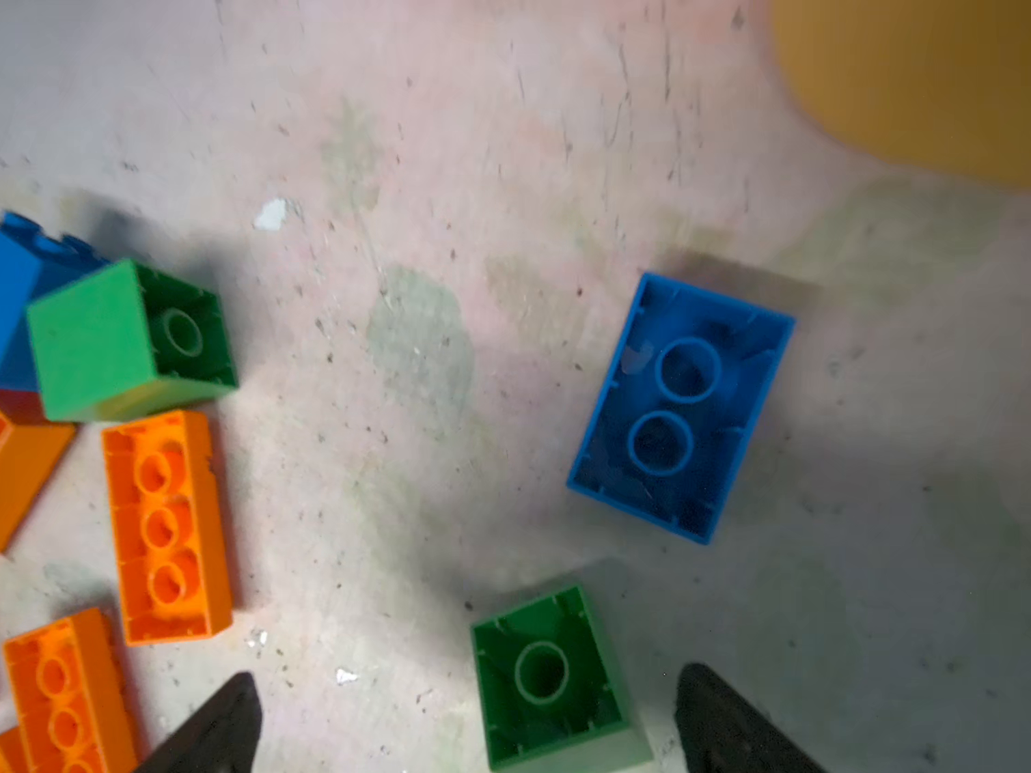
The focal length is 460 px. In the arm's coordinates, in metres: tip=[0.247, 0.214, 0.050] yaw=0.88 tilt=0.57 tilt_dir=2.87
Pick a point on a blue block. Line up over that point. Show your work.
Blue block: pixel (700, 348)
Spot straight below the gripper: (482, 644)
Error right in the picture ≈ 0.051 m
Error up in the picture ≈ 0.067 m
Picture right, in the arm's axes = (cos(yaw), sin(yaw)) = (cos(0.88), sin(0.88)) = (0.637, 0.771)
Picture up, in the arm's axes = (-sin(yaw), cos(yaw)) = (-0.771, 0.637)
Move = error right · picture right + error up · picture up = 0.051 · (0.637, 0.771) + 0.067 · (-0.771, 0.637) = (-0.019, 0.082) m
Goal = tip + move = (0.247, 0.214) + (-0.019, 0.082) = (0.228, 0.296) m
Length of the move = √((-0.019)² + 0.082²) = 0.084 m
Lined up to begin with (within 0.02 m)? 0.084 ≥ 0.02, so no
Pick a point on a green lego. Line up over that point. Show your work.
Green lego: pixel (126, 334)
Spot straight below the gripper: (482, 644)
Error right in the picture ≈ -0.093 m
Error up in the picture ≈ 0.075 m
Picture right, in the arm's axes = (cos(yaw), sin(yaw)) = (cos(0.88), sin(0.88)) = (0.637, 0.771)
Picture up, in the arm's axes = (-sin(yaw), cos(yaw)) = (-0.771, 0.637)
Move = error right · picture right + error up · picture up = -0.093 · (0.637, 0.771) + 0.075 · (-0.771, 0.637) = (-0.117, -0.024) m
Goal = tip + move = (0.247, 0.214) + (-0.117, -0.024) = (0.130, 0.190) m
Length of the move = √((-0.117)² + (-0.024)²) = 0.119 m
Lined up to begin with (within 0.02 m)? 0.119 ≥ 0.02, so no
